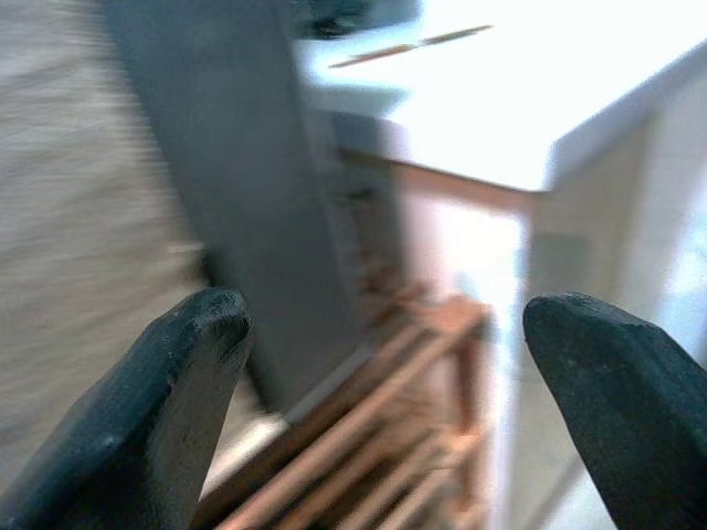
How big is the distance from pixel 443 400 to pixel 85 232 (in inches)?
16.77

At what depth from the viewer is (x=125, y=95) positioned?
17.4 cm

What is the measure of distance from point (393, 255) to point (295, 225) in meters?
0.231

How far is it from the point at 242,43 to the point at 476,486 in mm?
619

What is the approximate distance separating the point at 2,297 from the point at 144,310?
0.171ft

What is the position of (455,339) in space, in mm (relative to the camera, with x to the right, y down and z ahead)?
(89, 68, 406)

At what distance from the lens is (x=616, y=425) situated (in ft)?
0.234

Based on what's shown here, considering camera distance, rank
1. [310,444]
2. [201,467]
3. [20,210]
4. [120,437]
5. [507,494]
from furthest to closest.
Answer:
[507,494], [310,444], [20,210], [201,467], [120,437]

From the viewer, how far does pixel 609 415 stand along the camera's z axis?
0.073 metres

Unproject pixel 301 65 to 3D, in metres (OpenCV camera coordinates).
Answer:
(-0.029, -0.102, 0.231)

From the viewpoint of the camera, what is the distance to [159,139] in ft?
0.618

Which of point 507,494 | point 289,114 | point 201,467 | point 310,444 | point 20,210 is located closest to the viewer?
point 201,467

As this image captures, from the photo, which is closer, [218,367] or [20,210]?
[218,367]

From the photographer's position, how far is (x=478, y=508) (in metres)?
0.646

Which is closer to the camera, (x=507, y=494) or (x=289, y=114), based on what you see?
(x=289, y=114)

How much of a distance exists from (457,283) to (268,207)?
0.242 meters

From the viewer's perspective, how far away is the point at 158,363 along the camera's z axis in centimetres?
6.6

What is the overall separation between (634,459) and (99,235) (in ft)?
0.623

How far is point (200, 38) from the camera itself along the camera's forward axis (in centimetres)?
18.9

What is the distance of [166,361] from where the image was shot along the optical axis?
0.067m

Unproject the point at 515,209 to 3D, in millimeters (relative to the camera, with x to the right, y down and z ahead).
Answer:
(116, -40, 331)

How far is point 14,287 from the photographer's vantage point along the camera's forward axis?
0.550 ft

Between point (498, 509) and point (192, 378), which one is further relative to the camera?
point (498, 509)
